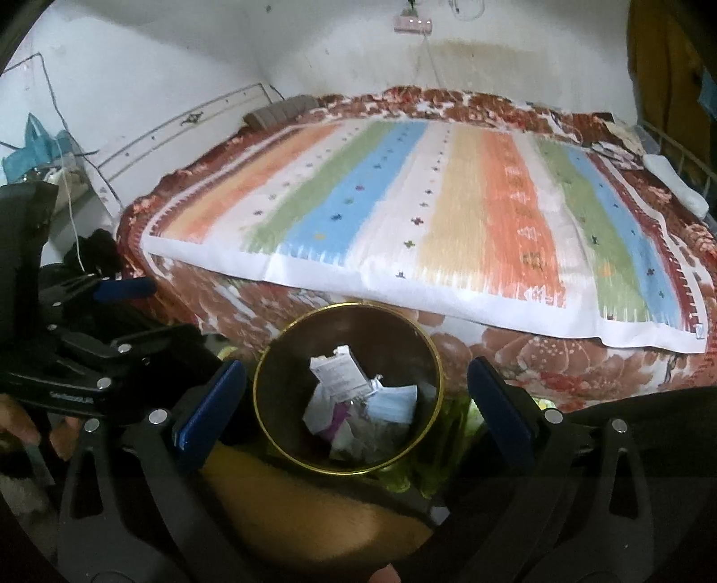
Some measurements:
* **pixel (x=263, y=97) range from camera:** 52 in
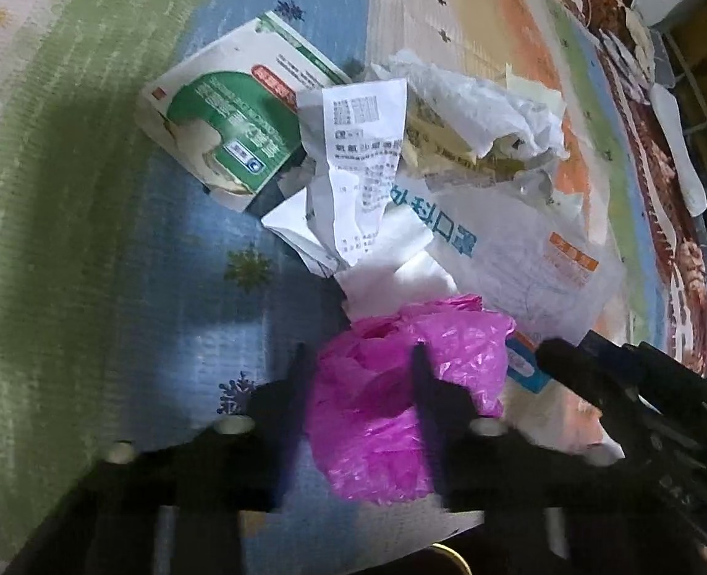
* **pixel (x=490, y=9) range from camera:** 14 in
